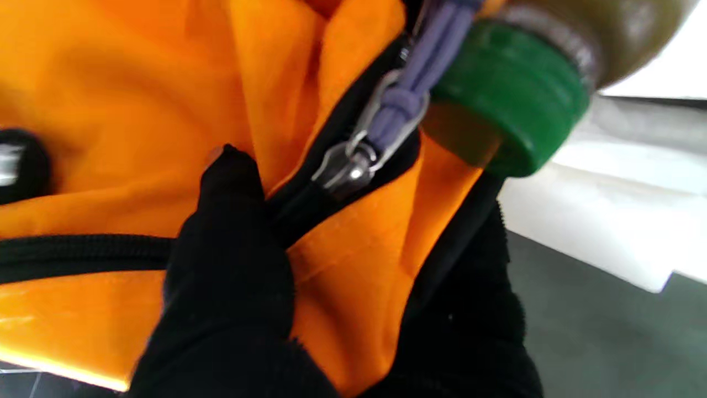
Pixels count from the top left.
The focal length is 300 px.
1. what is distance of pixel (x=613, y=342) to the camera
42.2 cm
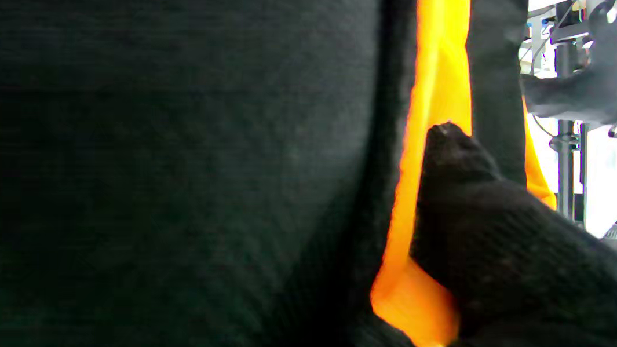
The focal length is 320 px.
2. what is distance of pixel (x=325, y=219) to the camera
6.3 cm
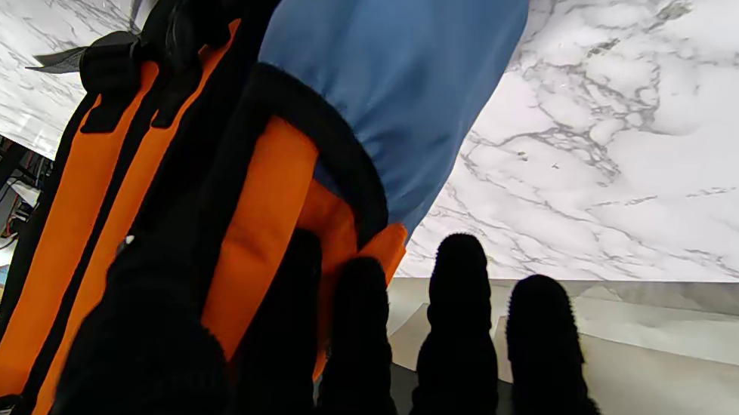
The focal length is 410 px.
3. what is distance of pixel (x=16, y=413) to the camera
17.2 cm
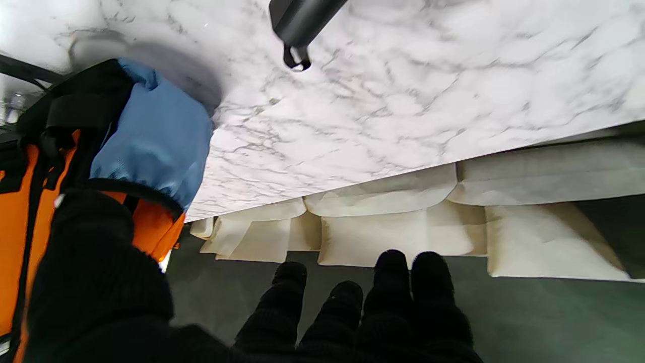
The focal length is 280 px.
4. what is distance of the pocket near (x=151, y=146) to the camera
23.1 cm
